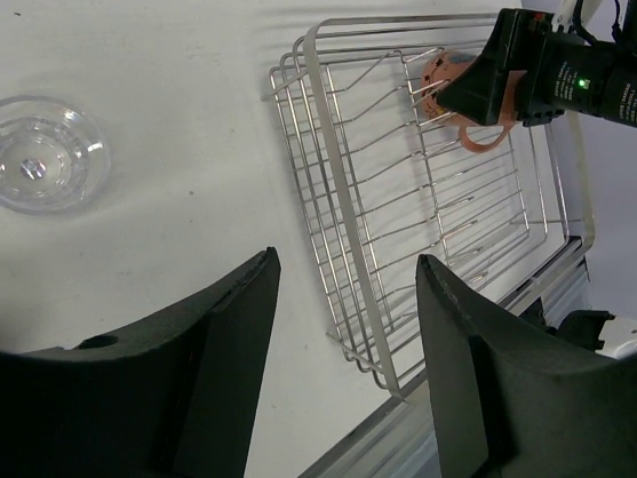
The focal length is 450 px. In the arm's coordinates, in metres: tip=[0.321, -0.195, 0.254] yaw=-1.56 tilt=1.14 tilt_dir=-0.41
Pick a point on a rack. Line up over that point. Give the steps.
Rack: pixel (380, 143)
Going straight down, the gripper lands at: (139, 254)
Offset right in the image ≈ 0.238 m
Offset up in the image ≈ 0.123 m
Image right, in the arm's axes = (cos(yaw), sin(yaw)) = (cos(-1.56), sin(-1.56)) = (0.011, -1.000)
Image up, in the arm's axes = (-sin(yaw), cos(yaw)) = (1.000, 0.011)
Move = offset right × image right + offset up × image up = 0.238 × (0.011, -1.000) + 0.123 × (1.000, 0.011) = (0.126, -0.237) m
New position = tip + move = (0.321, -0.195) + (0.126, -0.237) = (0.447, -0.432) m
Length of the move = √(0.126² + (-0.237)²) = 0.268 m
Lined up before moving (within 0.02 m)? 0.268 ≥ 0.02, so no
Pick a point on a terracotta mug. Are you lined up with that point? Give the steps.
Terracotta mug: pixel (448, 65)
Going straight down, the gripper lands at: (139, 254)
Offset right in the image ≈ 0.265 m
Offset up in the image ≈ 0.197 m
Image right, in the arm's axes = (cos(yaw), sin(yaw)) = (cos(-1.56), sin(-1.56)) = (0.011, -1.000)
Image up, in the arm's axes = (-sin(yaw), cos(yaw)) = (1.000, 0.011)
Move = offset right × image right + offset up × image up = 0.265 × (0.011, -1.000) + 0.197 × (1.000, 0.011) = (0.200, -0.263) m
New position = tip + move = (0.321, -0.195) + (0.200, -0.263) = (0.521, -0.458) m
Length of the move = √(0.200² + (-0.263)²) = 0.330 m
Lined up (within 0.02 m)? 0.330 ≥ 0.02, so no
